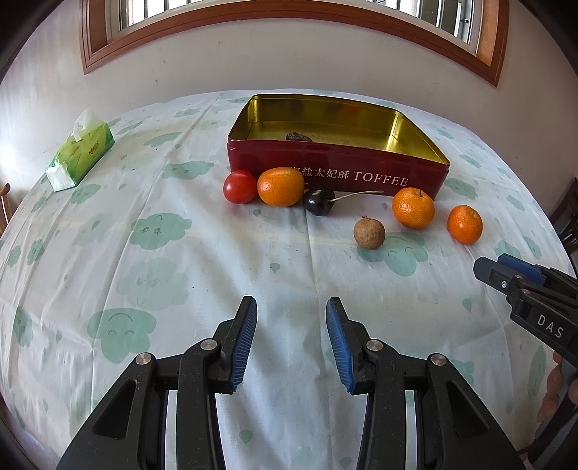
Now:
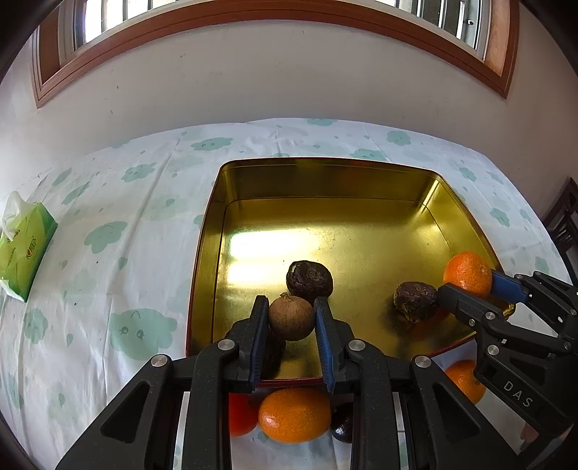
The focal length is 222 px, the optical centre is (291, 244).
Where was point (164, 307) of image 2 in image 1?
[207, 159]
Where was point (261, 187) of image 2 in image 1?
[276, 112]
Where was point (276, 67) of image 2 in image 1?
[294, 54]
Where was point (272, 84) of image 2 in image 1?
[290, 67]
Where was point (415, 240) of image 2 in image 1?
[379, 147]
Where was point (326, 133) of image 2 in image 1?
hidden
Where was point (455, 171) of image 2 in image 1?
[432, 130]
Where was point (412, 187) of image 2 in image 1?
[379, 119]
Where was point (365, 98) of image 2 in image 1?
[365, 80]
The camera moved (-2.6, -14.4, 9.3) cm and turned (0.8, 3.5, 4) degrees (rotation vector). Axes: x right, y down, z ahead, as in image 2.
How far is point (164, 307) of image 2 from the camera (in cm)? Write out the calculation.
Match in image 1: (207, 159)
Lens distortion: too large to triangulate
Estimated depth ≈ 14.9 cm
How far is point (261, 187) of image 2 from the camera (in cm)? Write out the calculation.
Match in image 1: (276, 112)
Lens distortion: too large to triangulate
Estimated depth ≈ 21.4 cm
